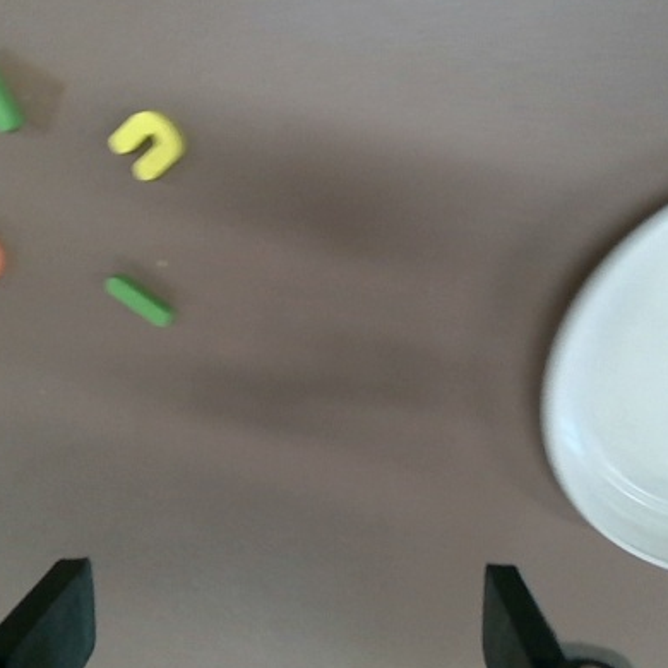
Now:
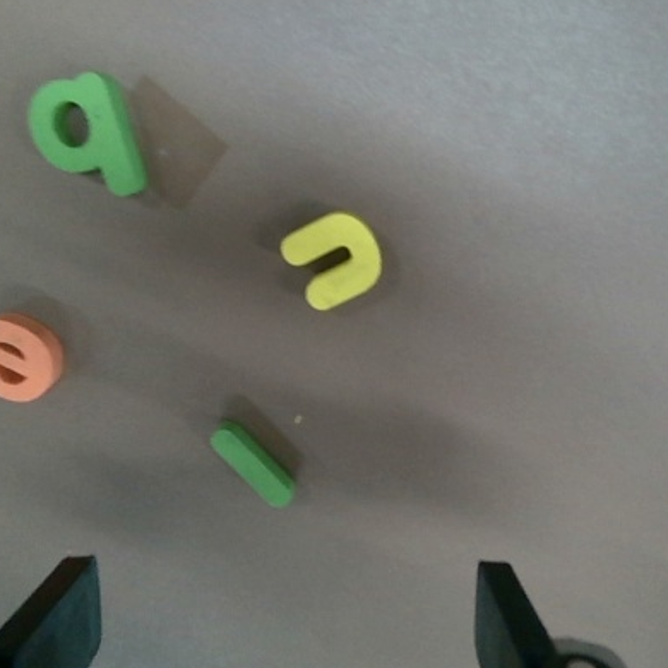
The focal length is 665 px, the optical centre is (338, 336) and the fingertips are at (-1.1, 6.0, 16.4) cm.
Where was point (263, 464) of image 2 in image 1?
[146, 298]
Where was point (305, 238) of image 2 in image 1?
[124, 134]
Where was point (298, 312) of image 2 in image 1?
[139, 186]
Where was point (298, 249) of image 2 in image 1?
[121, 142]
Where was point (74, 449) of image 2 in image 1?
[25, 314]
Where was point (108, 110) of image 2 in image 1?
out of view
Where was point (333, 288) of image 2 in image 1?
[153, 163]
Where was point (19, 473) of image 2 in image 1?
out of view
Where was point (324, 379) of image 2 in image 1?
[170, 230]
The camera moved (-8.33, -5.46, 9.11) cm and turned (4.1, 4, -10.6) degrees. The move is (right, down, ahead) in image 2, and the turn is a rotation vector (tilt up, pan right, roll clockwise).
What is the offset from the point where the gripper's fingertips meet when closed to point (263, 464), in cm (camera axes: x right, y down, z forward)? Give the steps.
Same point in image 1: (146, 298)
Lens distortion: small
Without the rotation = (146, 298) rotated by (-4.1, -4, 10.6) degrees = (102, 305)
Disparity in x = 102 - 263 = -161 px
Pixels from centre = 102 - 338 = -236 px
Depth = (focal length × move right - pixels from centre × move ahead) / disparity = (665 × (-8.33) - (-236) × 9.11) / (-161) = (-5539.45 - (-2149.96)) / (-161) = -3389.49 / (-161) = 21.1 cm
Right of the camera = (x - centre x) × depth / focal length = (263 - 338) × 21.1 / 665 = -2.4 cm
Down from the camera = (y - centre y) × depth / focal length = (464 - 336) × 21.1 / 665 = 4.1 cm
Offset = (right, down, depth) - fingertips = (-2.4, 4.1, 21.1) - (-1.1, 6.0, 16.4) = (-1.3, -1.9, 4.7) cm
If I closed now, would that point be between the fingertips? no
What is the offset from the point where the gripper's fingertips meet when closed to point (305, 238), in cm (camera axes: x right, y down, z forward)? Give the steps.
Same point in image 1: (124, 134)
Lens distortion: small
Without the rotation = (124, 134) rotated by (-4.1, -4, 10.6) degrees = (114, 141)
Disparity in x = 114 - 305 = -191 px
Pixels from centre = 114 - 338 = -224 px
Depth = (focal length × move right - pixels from centre × move ahead) / disparity = (665 × (-8.33) - (-224) × 9.11) / (-191) = (-5539.45 - (-2040.64)) / (-191) = -3498.81 / (-191) = 18.3 cm
Right of the camera = (x - centre x) × depth / focal length = (305 - 338) × 18.3 / 665 = -0.9 cm
Down from the camera = (y - centre y) × depth / focal length = (238 - 336) × 18.3 / 665 = -2.7 cm
Offset = (right, down, depth) - fingertips = (-0.9, -2.7, 18.3) - (-1.1, 6.0, 16.4) = (0.2, -8.7, 1.9) cm
If I closed now, would that point be between the fingertips? no
